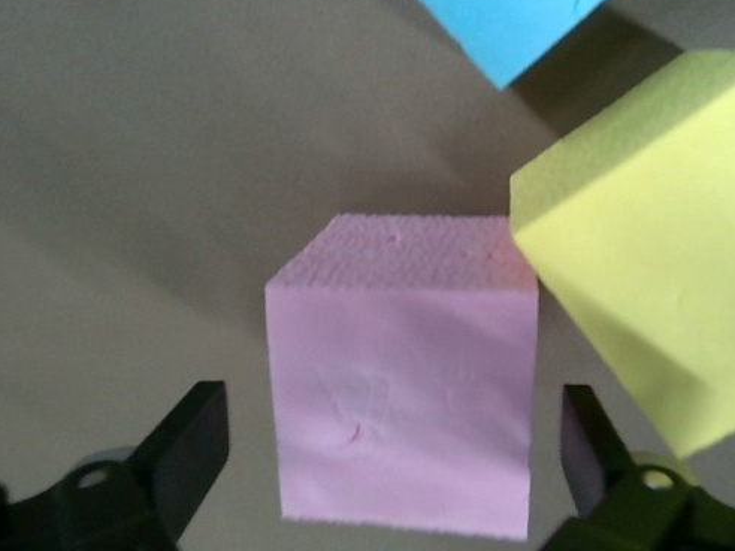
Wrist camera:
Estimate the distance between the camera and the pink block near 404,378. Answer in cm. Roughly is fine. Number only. 13
